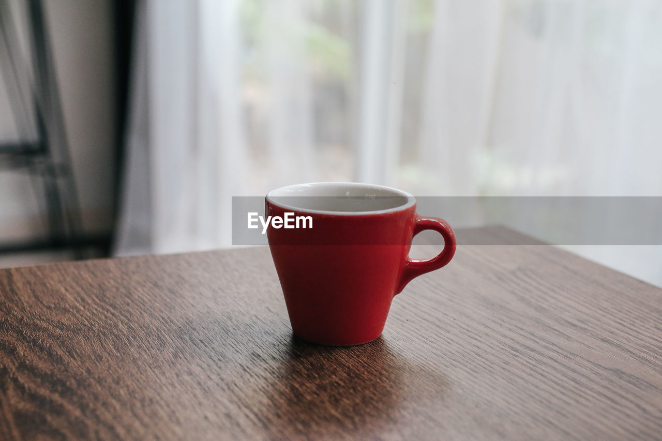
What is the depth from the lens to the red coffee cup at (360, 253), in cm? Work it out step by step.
Opposite edges: (268, 244), (456, 244)
True span across the line of sight ≈ 13.8 cm
Span in pixels = 456 - 268 = 188 px
Focal length ≈ 550 px
Distance from the camera = focal length * true span / span in pixels = 550 * 13.8 / 188 = 40.4 cm
